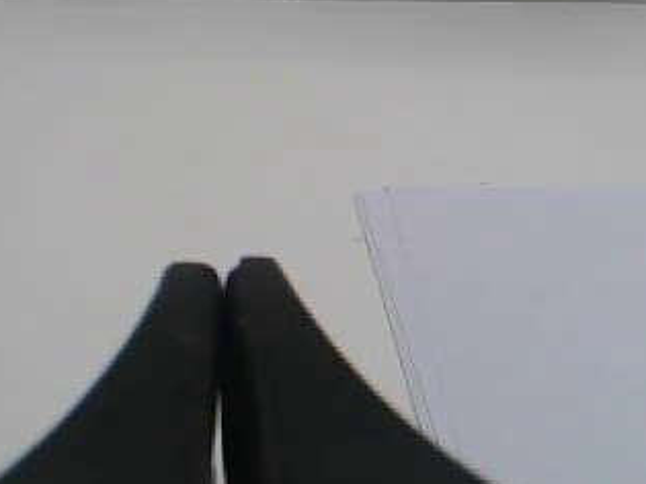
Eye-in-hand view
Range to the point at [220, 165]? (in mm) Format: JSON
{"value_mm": 521}
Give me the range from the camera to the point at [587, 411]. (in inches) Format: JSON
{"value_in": 16.0}
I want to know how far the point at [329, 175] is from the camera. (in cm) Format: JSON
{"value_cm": 52.0}
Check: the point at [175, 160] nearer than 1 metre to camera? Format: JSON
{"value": true}
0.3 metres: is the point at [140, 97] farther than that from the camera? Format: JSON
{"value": true}
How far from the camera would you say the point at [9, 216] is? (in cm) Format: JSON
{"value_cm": 47.6}
